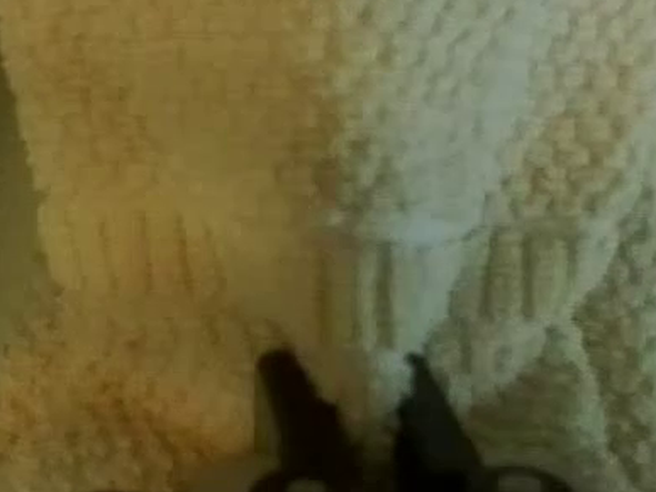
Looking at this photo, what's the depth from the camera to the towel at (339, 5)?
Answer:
6 in
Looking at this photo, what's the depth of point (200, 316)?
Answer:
7 in
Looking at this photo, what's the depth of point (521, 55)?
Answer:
6 in
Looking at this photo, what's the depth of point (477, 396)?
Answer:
7 in
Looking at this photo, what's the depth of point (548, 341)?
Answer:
7 in
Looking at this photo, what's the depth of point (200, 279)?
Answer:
7 in
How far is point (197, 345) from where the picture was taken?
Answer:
7 in
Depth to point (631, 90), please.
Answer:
7 in
